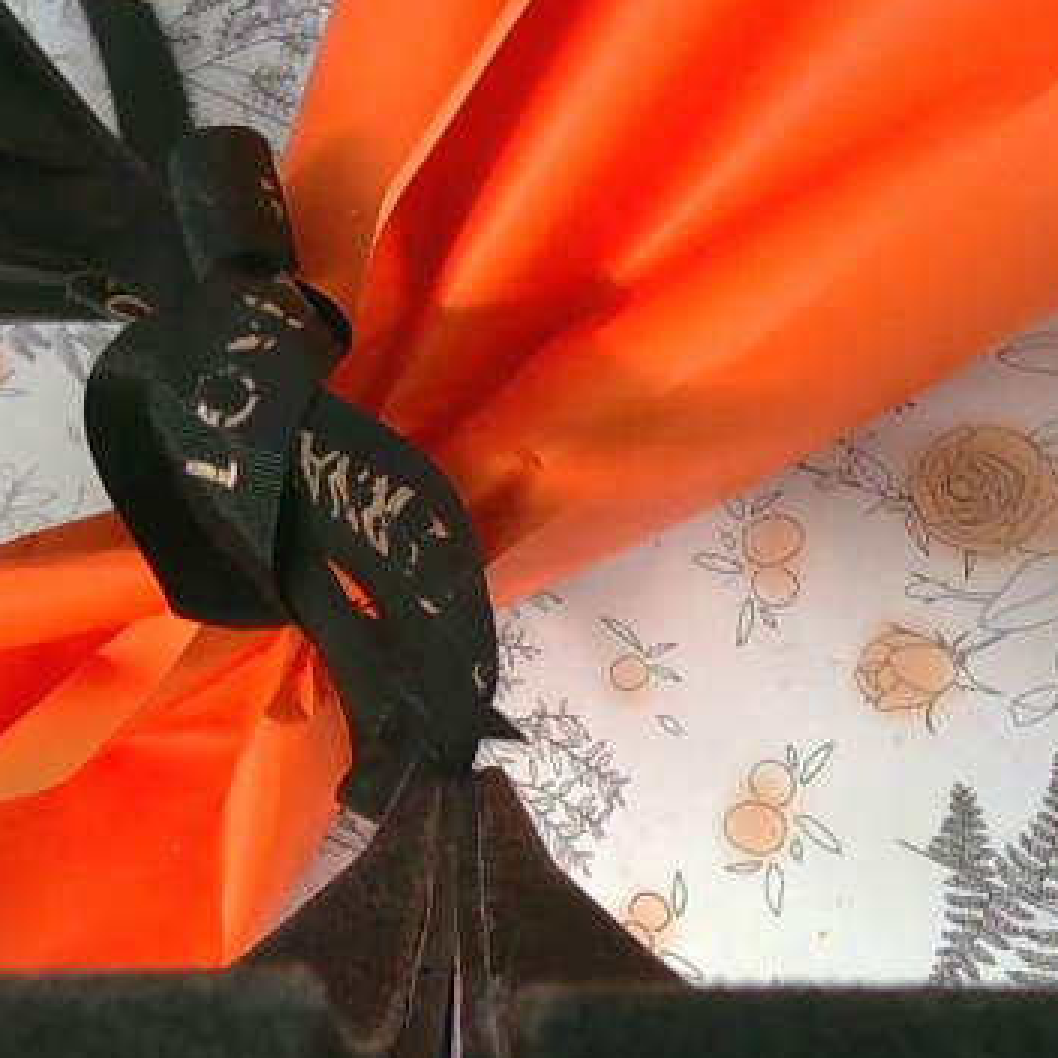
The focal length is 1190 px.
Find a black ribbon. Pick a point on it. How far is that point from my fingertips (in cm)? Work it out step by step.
Where the fingertips would meet: pixel (464, 791), depth ≈ 14.9 cm
Black ribbon: pixel (275, 506), depth ≈ 16.9 cm
Forward = object depth - fingertip depth = 16.9 - 14.9 = 2.0 cm
Right of the fingertips ≈ -2.7 cm
Down from the fingertips ≈ -3.8 cm
Straight-line distance = √(forward² + right² + down²) = √(2.0² + (-2.7)² + (-3.8)²) = 5.1 cm
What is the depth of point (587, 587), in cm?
27.0
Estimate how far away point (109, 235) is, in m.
0.25
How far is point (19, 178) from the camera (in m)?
0.24
